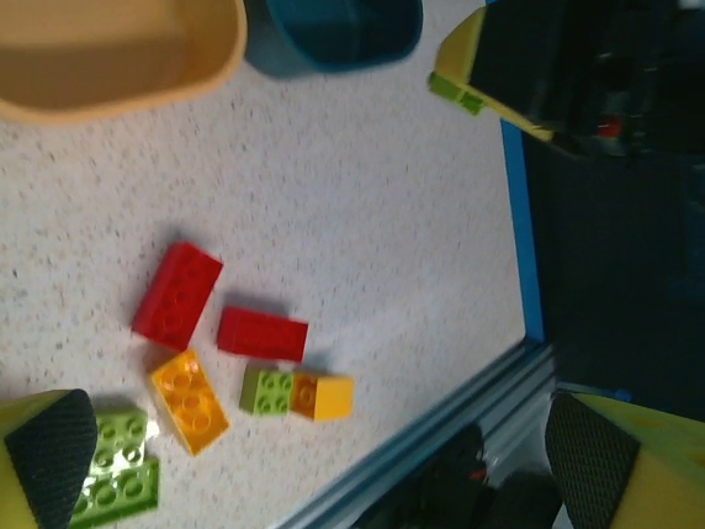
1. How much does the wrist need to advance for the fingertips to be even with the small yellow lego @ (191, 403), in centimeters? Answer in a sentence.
Moving straight along its axis, the tool tip reaches the level of the small yellow lego @ (191, 403) after 16 centimeters.
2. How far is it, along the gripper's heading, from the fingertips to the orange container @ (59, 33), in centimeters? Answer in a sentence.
Looking down the gripper's axis, the fingertips are behind the orange container @ (59, 33) by 23 centimeters.
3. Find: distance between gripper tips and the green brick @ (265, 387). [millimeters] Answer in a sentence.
The green brick @ (265, 387) lies roughly 262 millimeters from the fingertips.
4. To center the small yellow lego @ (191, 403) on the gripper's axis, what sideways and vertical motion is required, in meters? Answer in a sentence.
Aligning the claw with the small yellow lego @ (191, 403) in gripper coordinates takes 0.08 meters to the left and 0.16 meters down.
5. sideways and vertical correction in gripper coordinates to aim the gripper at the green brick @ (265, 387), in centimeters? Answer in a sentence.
The sideways and vertical offset from the gripper's axis to the green brick @ (265, 387) is 4 centimeters to the left and 18 centimeters down.
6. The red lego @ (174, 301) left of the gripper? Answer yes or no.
Yes
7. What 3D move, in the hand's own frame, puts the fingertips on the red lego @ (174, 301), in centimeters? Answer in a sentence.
The TCP reaches the red lego @ (174, 301) after a tool-frame translation of 9 centimeters to the left, 10 centimeters down and 18 centimeters forward.
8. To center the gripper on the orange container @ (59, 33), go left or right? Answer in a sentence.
Measured against the claw, the orange container @ (59, 33) lies left.
